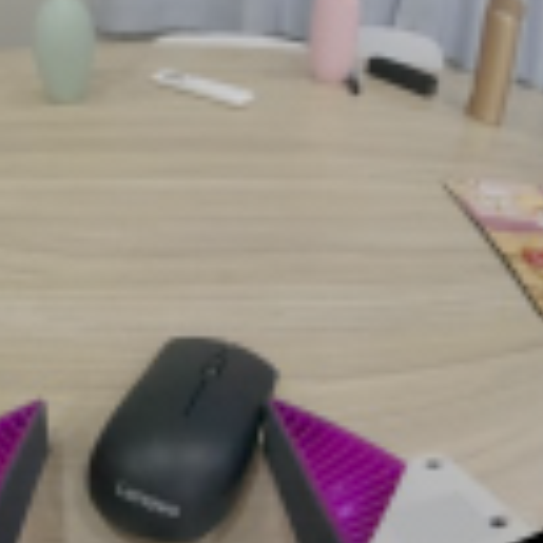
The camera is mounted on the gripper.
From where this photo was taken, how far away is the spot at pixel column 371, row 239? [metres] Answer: 0.341
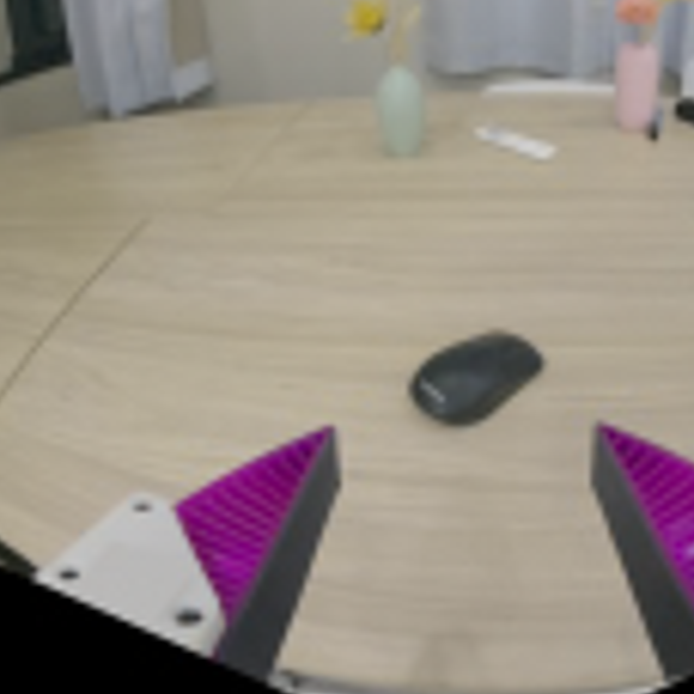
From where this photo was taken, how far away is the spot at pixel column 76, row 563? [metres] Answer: 0.089
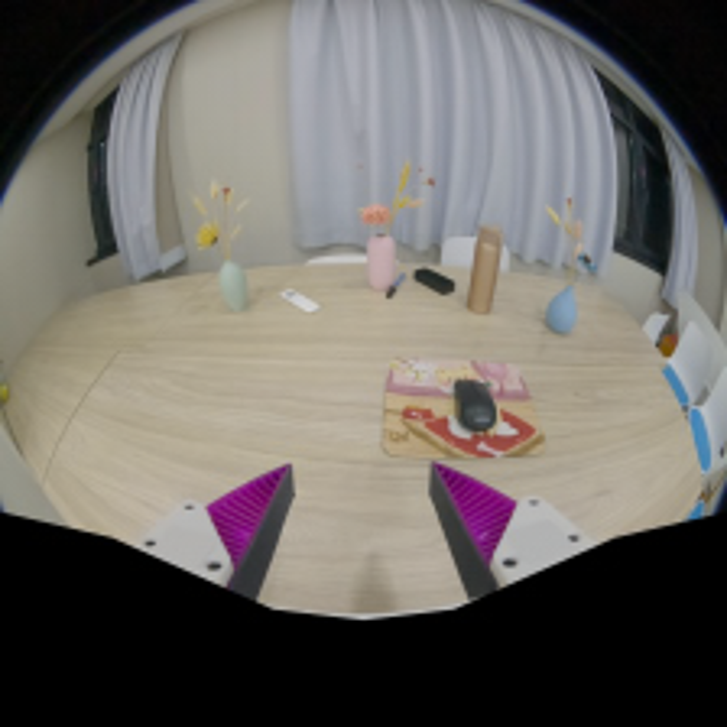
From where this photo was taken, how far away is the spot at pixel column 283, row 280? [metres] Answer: 0.816
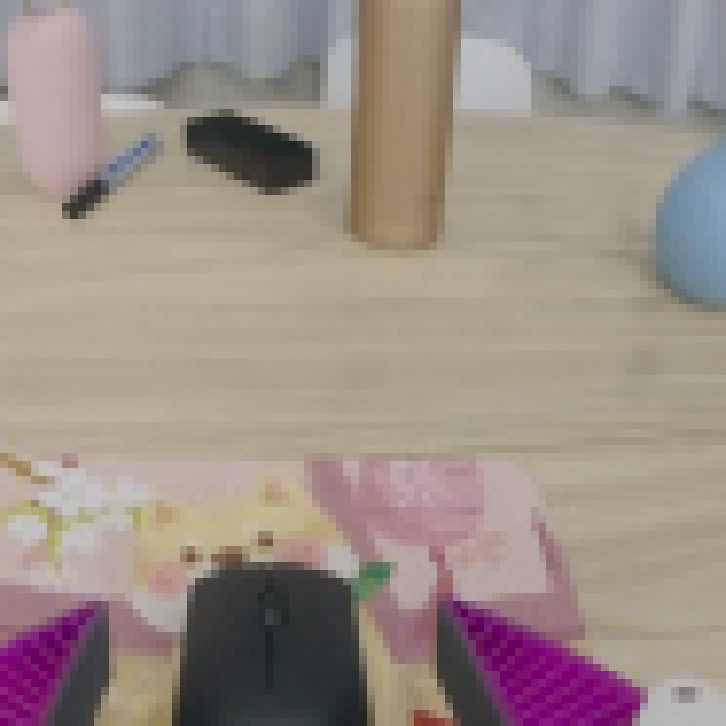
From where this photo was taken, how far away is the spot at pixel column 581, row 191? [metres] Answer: 0.572
